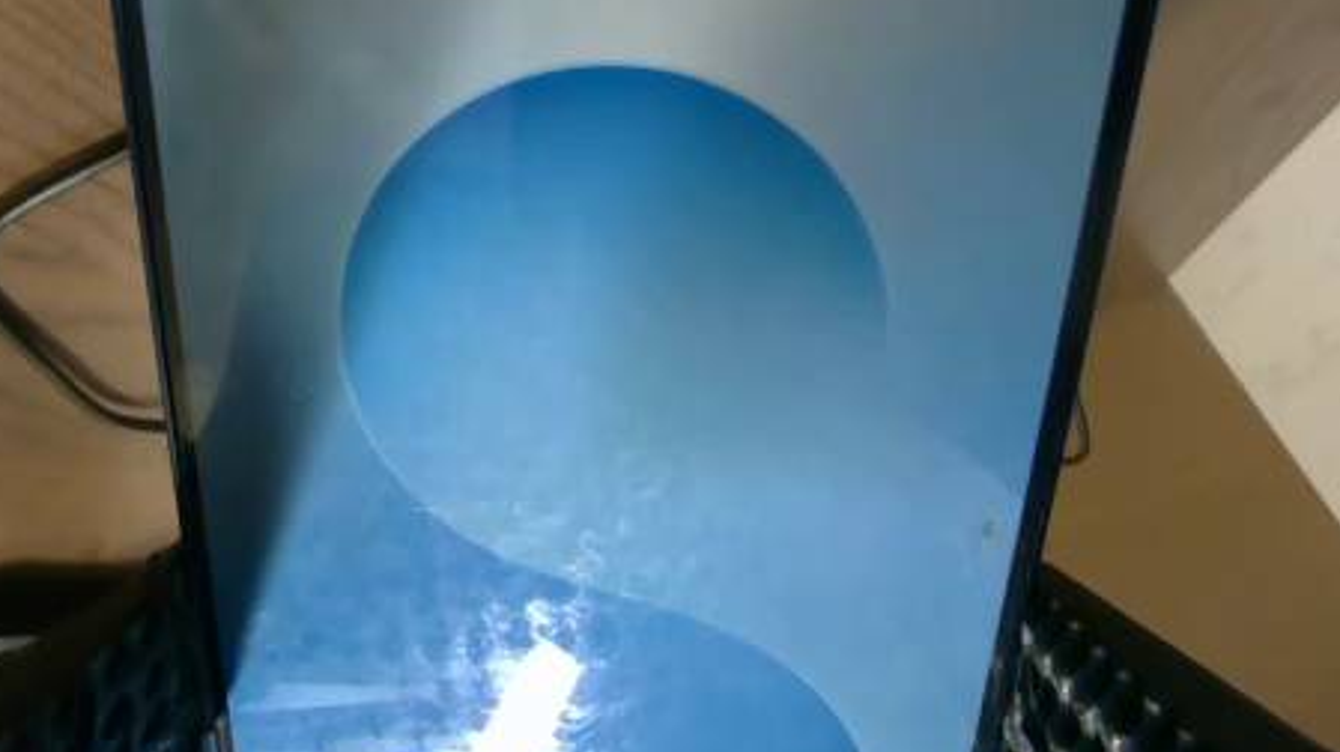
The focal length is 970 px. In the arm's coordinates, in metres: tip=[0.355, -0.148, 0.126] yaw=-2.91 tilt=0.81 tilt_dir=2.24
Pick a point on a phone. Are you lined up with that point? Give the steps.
Phone: at (637, 25)
Where the gripper would land if lowered vertically: (598, 618)
Gap right in the image ~ 0.018 m
Gap up in the image ~ 0.043 m
Image right, in the arm's axes = (cos(yaw), sin(yaw)) = (cos(-2.91), sin(-2.91)) = (-0.973, -0.230)
Image up, in the arm's axes = (-sin(yaw), cos(yaw)) = (0.230, -0.973)
Move = gap right * image right + gap up * image up = 0.018 * (-0.973, -0.230) + 0.043 * (0.230, -0.973) = (-0.008, -0.046) m
Goal = tip + move = (0.355, -0.148) + (-0.008, -0.046) = (0.347, -0.194) m
Distance to move = sqrt((-0.008)**2 + (-0.046)**2) = 0.047 m
Lined up (within 0.02 m)? 0.047 >= 0.02, so no
